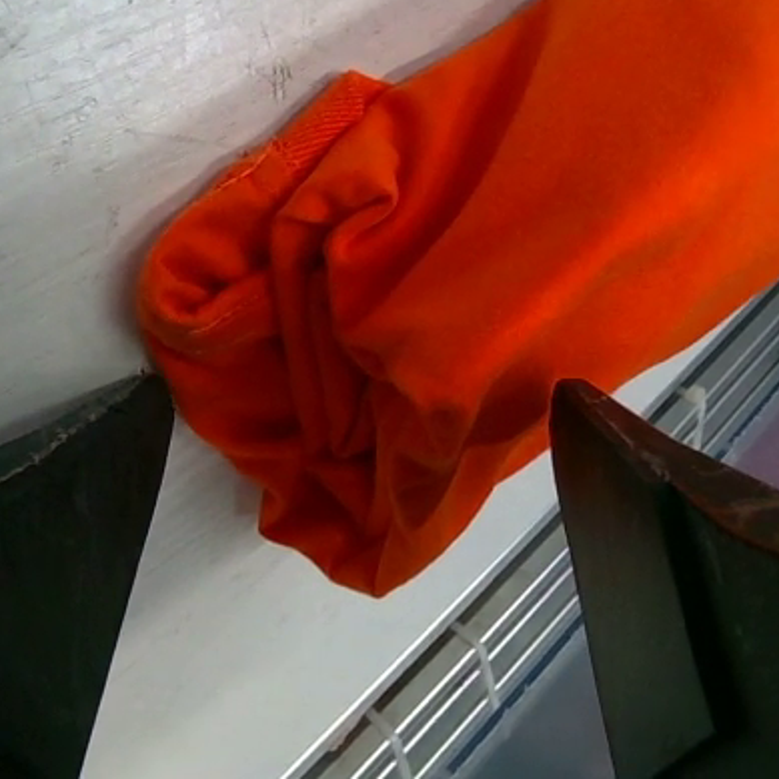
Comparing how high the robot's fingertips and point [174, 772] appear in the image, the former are higher.
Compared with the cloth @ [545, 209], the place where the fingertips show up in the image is lower.
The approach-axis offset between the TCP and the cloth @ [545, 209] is 1.8 cm.
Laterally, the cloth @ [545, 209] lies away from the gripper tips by 3.4 cm to the right.
